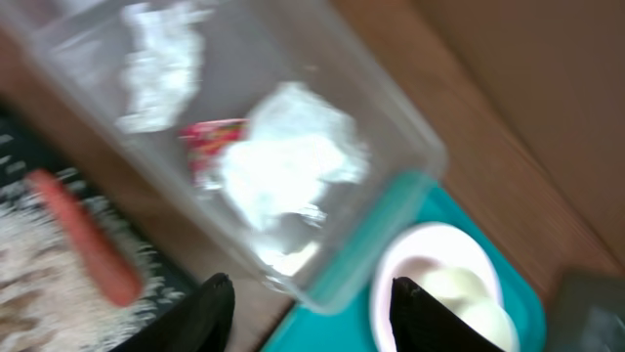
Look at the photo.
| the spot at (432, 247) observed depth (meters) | 0.380 |
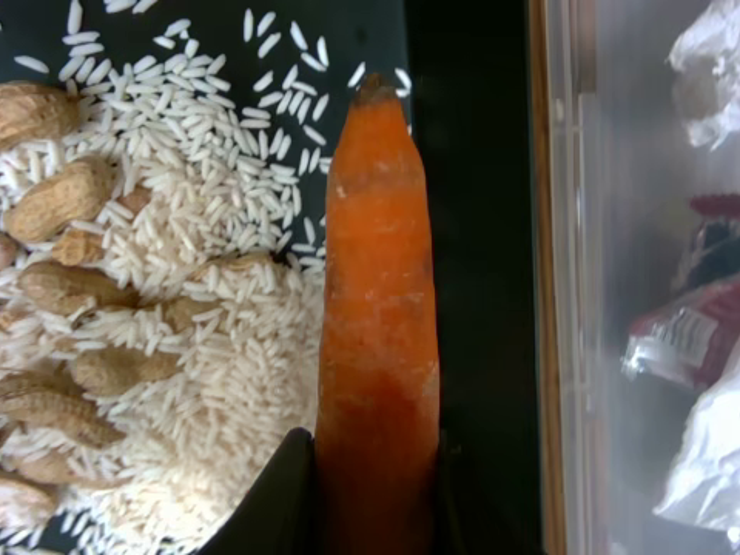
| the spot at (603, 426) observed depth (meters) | 0.171 |
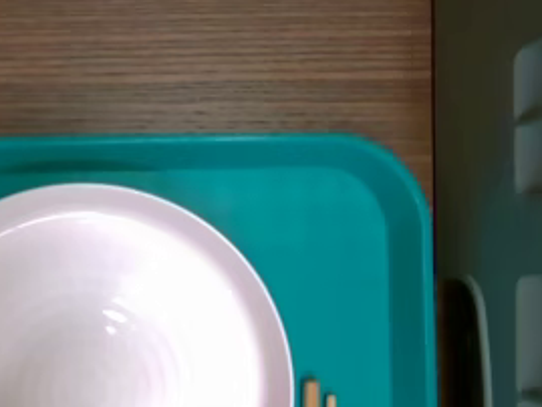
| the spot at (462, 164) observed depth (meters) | 0.335 |
